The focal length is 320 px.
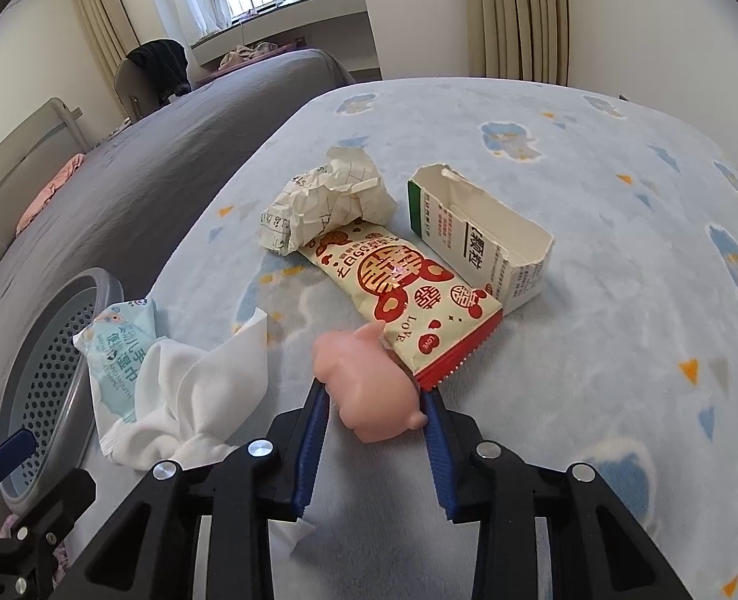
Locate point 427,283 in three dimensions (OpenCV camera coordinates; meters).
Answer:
(0.024, -0.007, 0.130)

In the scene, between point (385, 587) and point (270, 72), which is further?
point (270, 72)

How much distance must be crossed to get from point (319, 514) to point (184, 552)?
0.068 m

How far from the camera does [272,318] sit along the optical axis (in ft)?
0.552

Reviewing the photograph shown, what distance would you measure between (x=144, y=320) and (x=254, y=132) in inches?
23.60

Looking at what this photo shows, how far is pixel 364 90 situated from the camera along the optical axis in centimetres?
40.0

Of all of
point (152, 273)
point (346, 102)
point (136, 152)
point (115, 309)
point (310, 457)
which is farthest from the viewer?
point (136, 152)

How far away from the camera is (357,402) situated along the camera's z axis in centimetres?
10.1

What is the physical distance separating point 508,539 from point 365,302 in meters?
0.109

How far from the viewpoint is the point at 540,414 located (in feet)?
0.364

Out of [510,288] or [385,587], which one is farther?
[510,288]

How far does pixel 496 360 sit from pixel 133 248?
51.2 centimetres

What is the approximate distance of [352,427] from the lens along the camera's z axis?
102mm

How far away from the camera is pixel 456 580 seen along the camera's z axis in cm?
7.9

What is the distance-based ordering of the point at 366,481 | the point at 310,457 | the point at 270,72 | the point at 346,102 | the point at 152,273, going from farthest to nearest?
the point at 270,72 → the point at 152,273 → the point at 346,102 → the point at 366,481 → the point at 310,457

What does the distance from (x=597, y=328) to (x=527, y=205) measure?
9.6 cm

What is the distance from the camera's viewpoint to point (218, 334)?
16.9cm

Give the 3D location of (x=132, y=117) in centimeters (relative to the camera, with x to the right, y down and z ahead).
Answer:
(-142.8, -113.1, 130.3)

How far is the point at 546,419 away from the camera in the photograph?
4.29 inches

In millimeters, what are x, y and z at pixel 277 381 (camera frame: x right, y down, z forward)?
(-44, 38, 144)

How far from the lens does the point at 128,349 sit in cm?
12.9

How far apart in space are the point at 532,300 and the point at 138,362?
0.200 m

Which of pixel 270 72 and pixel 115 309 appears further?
pixel 270 72
